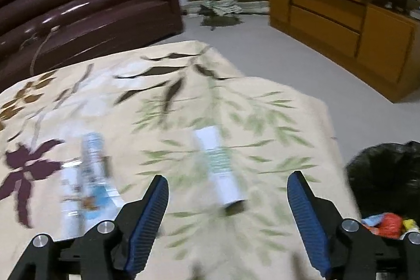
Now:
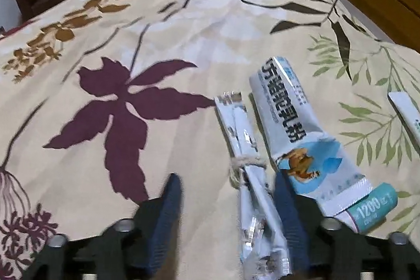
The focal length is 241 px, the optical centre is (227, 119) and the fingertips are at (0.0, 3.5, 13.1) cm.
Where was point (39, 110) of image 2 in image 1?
out of view
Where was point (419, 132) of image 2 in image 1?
[207, 160]
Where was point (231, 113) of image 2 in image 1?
[70, 171]
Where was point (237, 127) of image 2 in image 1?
[67, 180]
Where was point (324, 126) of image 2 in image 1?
[124, 171]
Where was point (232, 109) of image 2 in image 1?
[72, 168]
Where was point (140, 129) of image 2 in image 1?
[30, 186]
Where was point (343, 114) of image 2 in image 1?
[143, 159]
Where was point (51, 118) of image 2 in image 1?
out of view
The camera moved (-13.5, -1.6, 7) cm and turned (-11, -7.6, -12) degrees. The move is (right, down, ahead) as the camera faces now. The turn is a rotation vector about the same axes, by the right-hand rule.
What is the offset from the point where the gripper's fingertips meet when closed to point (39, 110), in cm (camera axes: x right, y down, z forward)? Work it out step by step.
Match in image 1: out of view, so can't triangulate
Depth ≈ 16.2 cm
Right of the camera ≈ -16.3 cm
Down from the camera ≈ -0.8 cm
From the fingertips = (right, down, depth) − fingertips = (-16.3, -0.8, 16.2) − (0.0, 3.5, 13.1) = (-16.3, -4.3, 3.1) cm
Is that point where the fingertips would close? no
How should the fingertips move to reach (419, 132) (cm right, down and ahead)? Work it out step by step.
Match in image 1: (207, 160)
Lens distortion: too large to triangulate
Depth ≈ 13.8 cm
Right of the camera ≈ 14.4 cm
Down from the camera ≈ 1.0 cm
From the fingertips = (right, down, depth) − fingertips = (14.4, 1.0, 13.8) − (0.0, 3.5, 13.1) = (14.4, -2.5, 0.7) cm
Is that point where the fingertips would close? no
